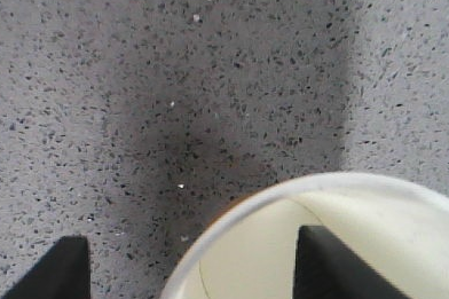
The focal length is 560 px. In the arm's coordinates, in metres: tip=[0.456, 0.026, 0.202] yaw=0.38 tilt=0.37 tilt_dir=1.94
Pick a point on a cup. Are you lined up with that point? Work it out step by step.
Cup: at (430, 250)
Going straight down, the gripper lands at: (189, 256)
Gap right in the picture ≈ 0.062 m
Gap up in the picture ≈ -0.001 m
Picture right, in the arm's axes = (cos(yaw), sin(yaw)) = (cos(0.38), sin(0.38)) = (0.929, 0.371)
Picture up, in the arm's axes = (-sin(yaw), cos(yaw)) = (-0.371, 0.929)
Move = gap right × picture right + gap up × picture up = 0.062 × (0.929, 0.371) + (-0.001) × (-0.371, 0.929) = (0.058, 0.022) m
New position = tip + move = (0.456, 0.026) + (0.058, 0.022) = (0.514, 0.048) m
Distance to move = √(0.058² + 0.022²) = 0.062 m
Lined up (within 0.02 m)? 0.062 ≥ 0.02, so no
